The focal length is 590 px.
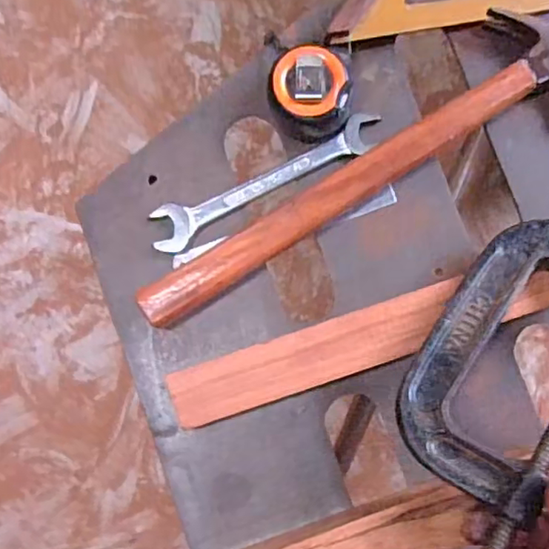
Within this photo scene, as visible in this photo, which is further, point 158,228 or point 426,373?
point 158,228

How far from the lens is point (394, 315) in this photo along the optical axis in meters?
0.40

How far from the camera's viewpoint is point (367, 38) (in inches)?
17.61

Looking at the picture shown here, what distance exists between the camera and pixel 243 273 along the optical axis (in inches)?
16.73

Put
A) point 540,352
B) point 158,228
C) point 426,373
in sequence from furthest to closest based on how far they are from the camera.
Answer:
point 158,228
point 540,352
point 426,373

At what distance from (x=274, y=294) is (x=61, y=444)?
95.9cm

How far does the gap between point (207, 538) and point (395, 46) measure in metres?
0.39

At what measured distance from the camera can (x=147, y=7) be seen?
1.38m

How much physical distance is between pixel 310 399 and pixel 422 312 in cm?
10.4

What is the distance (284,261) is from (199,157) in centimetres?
10.0

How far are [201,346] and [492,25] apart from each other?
1.047 feet

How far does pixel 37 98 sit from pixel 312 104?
3.655 feet

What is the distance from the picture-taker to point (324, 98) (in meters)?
0.42

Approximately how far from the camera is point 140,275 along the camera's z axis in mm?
446

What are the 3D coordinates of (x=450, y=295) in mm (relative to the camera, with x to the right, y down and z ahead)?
(121, 16, 389)

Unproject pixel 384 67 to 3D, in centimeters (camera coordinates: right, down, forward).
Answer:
(8.6, -15.4, 45.5)

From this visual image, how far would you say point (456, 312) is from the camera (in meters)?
0.38

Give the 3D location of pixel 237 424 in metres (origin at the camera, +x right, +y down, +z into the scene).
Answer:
(-0.025, 0.111, 0.421)

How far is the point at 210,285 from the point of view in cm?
42.0

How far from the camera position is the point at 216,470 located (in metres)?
0.42

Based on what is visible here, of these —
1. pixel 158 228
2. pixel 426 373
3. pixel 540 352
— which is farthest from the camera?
pixel 158 228

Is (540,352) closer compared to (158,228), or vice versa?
(540,352)
